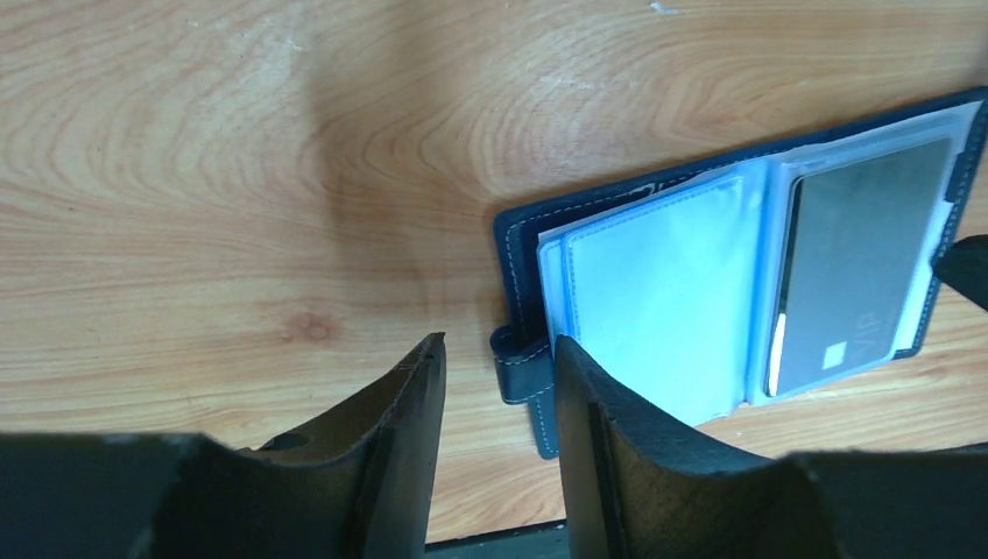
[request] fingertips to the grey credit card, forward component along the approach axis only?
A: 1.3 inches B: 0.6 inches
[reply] A
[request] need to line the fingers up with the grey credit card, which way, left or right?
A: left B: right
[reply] B
